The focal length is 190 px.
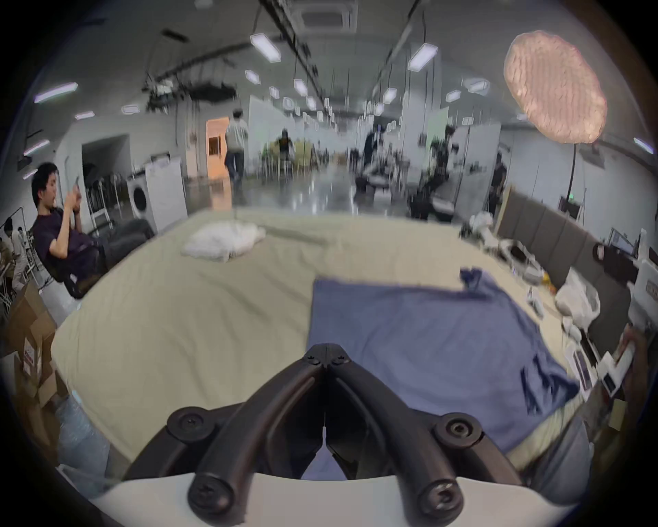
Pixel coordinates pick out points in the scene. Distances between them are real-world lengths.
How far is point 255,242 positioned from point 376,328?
50.8cm

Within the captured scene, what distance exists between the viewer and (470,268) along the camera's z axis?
621mm

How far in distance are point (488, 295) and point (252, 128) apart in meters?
7.63

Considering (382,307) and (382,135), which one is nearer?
(382,307)

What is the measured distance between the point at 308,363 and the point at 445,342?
1.252ft

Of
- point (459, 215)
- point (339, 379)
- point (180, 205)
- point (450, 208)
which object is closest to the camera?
point (339, 379)

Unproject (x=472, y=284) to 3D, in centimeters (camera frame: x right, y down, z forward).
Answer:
(43.5, 6.4, 48.9)

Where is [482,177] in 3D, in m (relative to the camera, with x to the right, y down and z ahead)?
(2.328, -1.322, 2.172)

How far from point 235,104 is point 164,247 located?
732.8 centimetres

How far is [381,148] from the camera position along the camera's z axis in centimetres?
336.0

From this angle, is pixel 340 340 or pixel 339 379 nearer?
pixel 339 379

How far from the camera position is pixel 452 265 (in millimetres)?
627

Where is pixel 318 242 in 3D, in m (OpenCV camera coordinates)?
(-0.039, -0.079, 0.689)

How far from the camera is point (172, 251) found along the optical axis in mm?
579

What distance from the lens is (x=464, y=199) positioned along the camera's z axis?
2772 millimetres

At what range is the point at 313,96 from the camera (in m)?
5.13

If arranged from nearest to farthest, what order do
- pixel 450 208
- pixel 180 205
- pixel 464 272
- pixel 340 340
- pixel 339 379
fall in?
pixel 339 379 < pixel 340 340 < pixel 464 272 < pixel 180 205 < pixel 450 208

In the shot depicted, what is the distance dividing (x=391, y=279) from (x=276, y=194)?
137.83 inches

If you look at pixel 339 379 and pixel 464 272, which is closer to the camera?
pixel 339 379

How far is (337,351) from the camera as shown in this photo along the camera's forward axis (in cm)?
9.8

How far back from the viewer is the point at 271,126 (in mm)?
5479

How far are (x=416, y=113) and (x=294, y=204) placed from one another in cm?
485.5

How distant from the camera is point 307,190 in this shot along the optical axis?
3.82 meters
